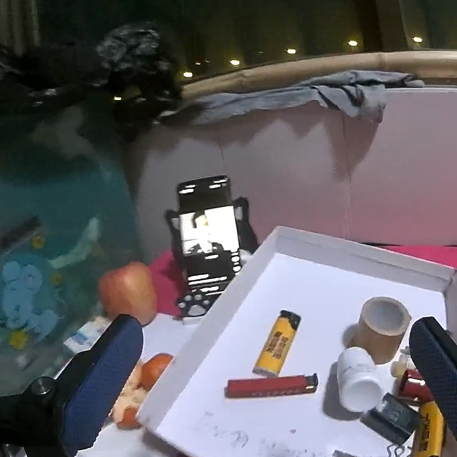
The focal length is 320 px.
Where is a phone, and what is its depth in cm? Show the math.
Location: (205, 200)
Edges: (181, 239), (237, 231)
Span in the image = √((237 - 181)² + (239 - 231)²) = 57 px
Actual span ≈ 7.6 cm
Depth = focal length · actual span / span in the image = 320 · 7.6 / 57 = 42.7 cm
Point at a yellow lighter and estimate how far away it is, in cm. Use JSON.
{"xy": [272, 358], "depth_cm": 28.9}
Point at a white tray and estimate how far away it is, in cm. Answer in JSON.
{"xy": [266, 443], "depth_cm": 22.0}
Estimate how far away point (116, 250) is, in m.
0.483
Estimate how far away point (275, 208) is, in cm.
52.6
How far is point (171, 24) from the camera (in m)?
0.576
